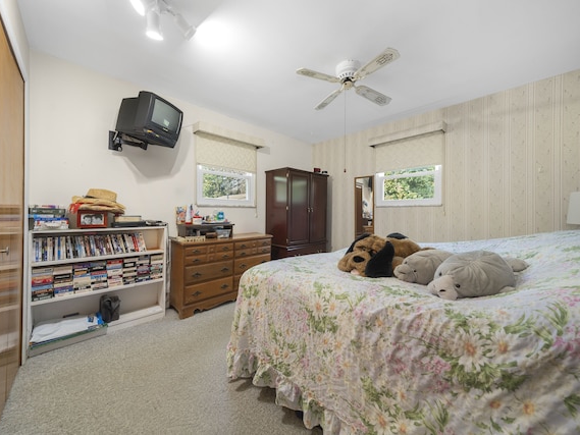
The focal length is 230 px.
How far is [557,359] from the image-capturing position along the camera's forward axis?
2.15 feet

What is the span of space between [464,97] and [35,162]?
4.66m

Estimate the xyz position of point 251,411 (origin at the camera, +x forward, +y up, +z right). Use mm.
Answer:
(1373, -1147, -225)

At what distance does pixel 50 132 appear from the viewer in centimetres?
224

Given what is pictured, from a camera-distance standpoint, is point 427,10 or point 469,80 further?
point 469,80

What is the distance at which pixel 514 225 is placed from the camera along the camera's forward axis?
2645mm

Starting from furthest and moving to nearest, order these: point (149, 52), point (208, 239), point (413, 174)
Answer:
point (413, 174) > point (208, 239) > point (149, 52)

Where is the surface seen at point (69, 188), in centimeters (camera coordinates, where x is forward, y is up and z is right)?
(233, 28, -217)

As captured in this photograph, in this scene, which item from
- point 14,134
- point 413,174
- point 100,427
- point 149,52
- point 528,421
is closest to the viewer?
point 528,421

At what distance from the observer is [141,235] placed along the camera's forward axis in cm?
259

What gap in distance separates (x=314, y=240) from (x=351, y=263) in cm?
258

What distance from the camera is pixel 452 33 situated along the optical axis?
1.82 meters

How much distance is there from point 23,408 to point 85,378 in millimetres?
286

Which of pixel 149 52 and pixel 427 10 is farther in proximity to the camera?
pixel 149 52

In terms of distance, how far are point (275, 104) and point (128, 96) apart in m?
1.70

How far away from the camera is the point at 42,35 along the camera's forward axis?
199cm

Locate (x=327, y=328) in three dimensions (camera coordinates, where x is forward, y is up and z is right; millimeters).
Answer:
(1127, -545, 189)

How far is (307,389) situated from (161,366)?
48.8 inches

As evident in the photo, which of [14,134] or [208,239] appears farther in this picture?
[208,239]

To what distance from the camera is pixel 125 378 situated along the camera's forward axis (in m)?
1.66

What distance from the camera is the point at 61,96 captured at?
2288mm

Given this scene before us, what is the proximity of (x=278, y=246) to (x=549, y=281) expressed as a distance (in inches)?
121

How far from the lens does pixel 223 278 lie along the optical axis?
9.54ft
